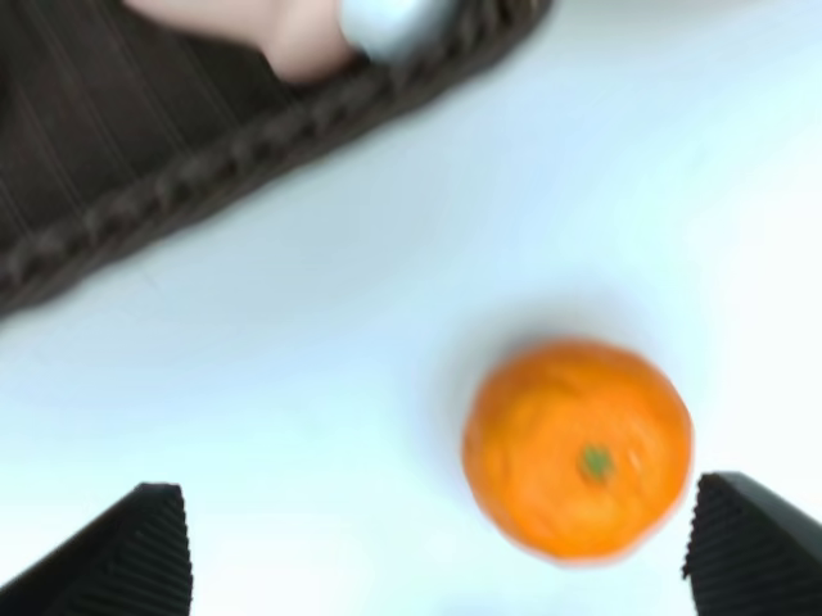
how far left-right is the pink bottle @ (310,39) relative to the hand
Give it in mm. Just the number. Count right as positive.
-31
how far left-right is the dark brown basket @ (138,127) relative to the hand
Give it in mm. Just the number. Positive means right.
-100
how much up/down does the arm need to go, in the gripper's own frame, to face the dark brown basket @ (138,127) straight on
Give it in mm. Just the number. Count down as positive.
-28
